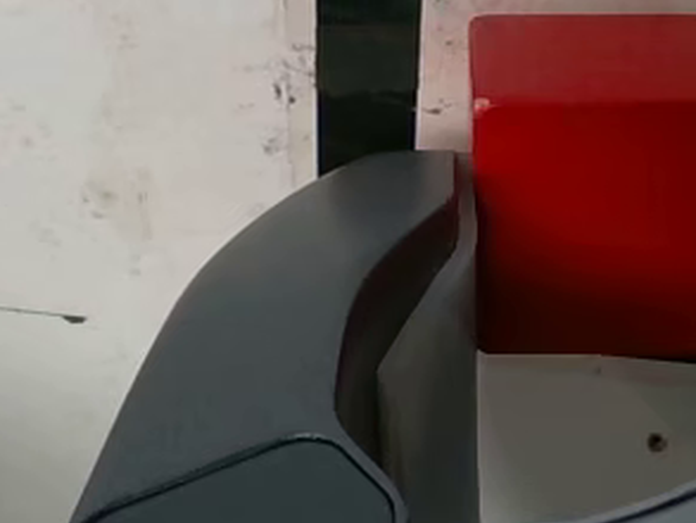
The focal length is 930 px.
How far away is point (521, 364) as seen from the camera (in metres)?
0.18

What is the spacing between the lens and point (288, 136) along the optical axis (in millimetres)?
172

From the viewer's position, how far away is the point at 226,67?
0.17 m

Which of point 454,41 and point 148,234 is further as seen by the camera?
point 148,234

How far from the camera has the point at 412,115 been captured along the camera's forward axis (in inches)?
6.50

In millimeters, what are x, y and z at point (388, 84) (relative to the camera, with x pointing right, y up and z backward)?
(7, 31, -163)

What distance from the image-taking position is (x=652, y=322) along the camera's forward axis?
0.12 metres

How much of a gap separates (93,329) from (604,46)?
4.87 inches

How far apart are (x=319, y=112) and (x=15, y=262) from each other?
74 mm

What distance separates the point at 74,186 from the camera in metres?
0.18

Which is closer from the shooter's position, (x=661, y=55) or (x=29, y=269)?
(x=661, y=55)

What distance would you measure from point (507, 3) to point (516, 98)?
0.05 metres

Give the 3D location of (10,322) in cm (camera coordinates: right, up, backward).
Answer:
(-7.1, -1.3, -20.5)

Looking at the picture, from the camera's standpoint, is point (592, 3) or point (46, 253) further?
point (46, 253)

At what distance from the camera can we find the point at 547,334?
0.12 m

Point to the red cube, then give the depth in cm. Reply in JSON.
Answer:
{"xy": [621, 196], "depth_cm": 11.2}

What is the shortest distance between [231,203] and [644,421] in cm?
9.5

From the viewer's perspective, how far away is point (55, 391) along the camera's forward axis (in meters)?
0.21
